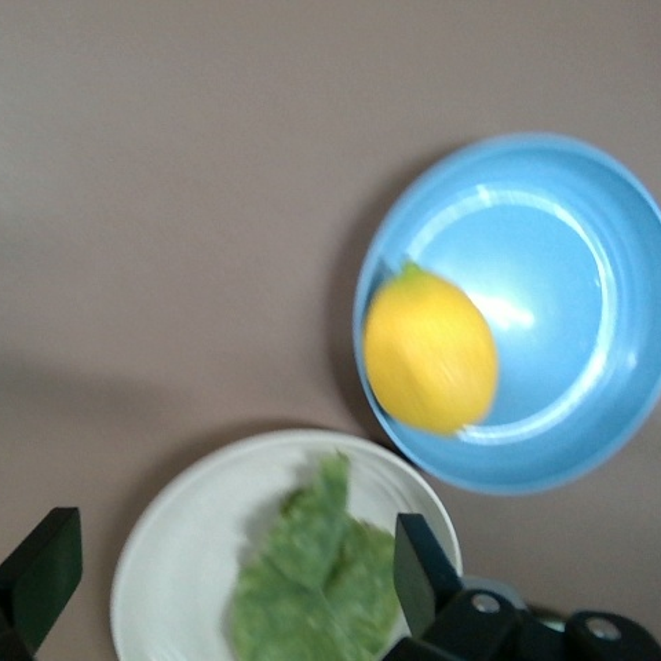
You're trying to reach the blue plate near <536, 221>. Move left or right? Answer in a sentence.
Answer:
With the gripper as reference, the blue plate near <536, 221> sits to the right.
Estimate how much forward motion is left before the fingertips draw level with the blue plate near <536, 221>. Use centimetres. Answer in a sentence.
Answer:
The remaining forward travel before the fingers are even with the blue plate near <536, 221> is 14.8 centimetres.
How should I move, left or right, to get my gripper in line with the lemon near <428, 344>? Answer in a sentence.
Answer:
Relative to the end effector, the lemon near <428, 344> falls on the right.
